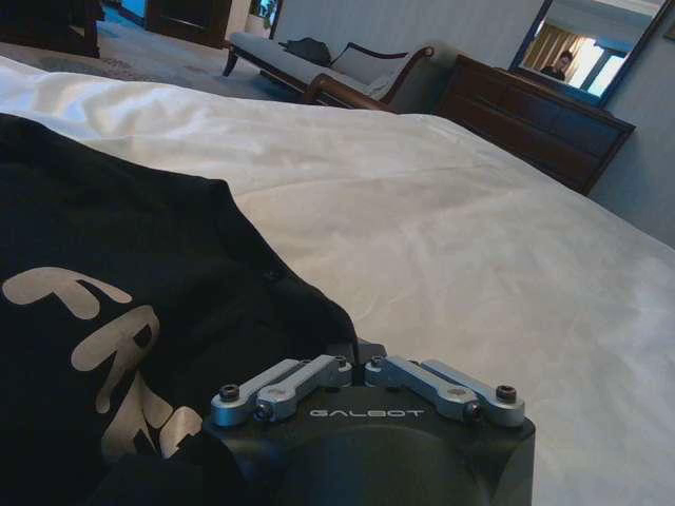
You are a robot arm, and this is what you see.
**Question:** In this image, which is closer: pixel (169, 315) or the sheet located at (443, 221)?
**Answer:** pixel (169, 315)

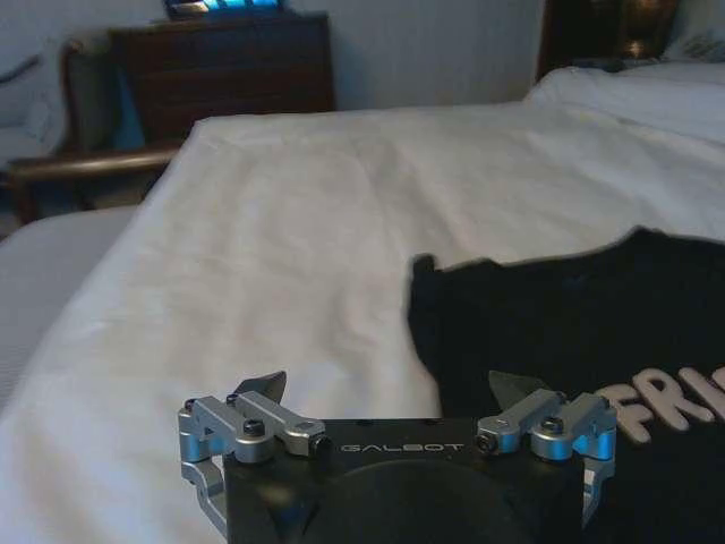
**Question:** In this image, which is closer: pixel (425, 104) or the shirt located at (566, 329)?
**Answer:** the shirt located at (566, 329)

